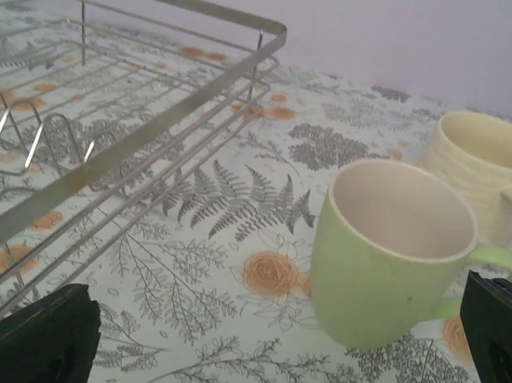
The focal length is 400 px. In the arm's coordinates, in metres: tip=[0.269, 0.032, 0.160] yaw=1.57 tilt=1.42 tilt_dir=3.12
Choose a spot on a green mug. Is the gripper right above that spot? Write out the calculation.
Green mug: pixel (391, 257)
Going straight down, the gripper lands: below the picture
Error right in the picture ≈ 0.057 m
Error up in the picture ≈ 0.071 m
Picture right, in the arm's axes = (cos(yaw), sin(yaw)) = (cos(1.57), sin(1.57)) = (0.001, 1.000)
Picture up, in the arm's axes = (-sin(yaw), cos(yaw)) = (-1.000, 0.001)
Move = error right × picture right + error up × picture up = 0.057 × (0.001, 1.000) + 0.071 × (-1.000, 0.001) = (-0.071, 0.057) m
New position = tip + move = (0.269, 0.032) + (-0.071, 0.057) = (0.198, 0.089) m
Length of the move = √((-0.071)² + 0.057²) = 0.091 m
Lined up (within 0.02 m)? 0.091 ≥ 0.02, so no
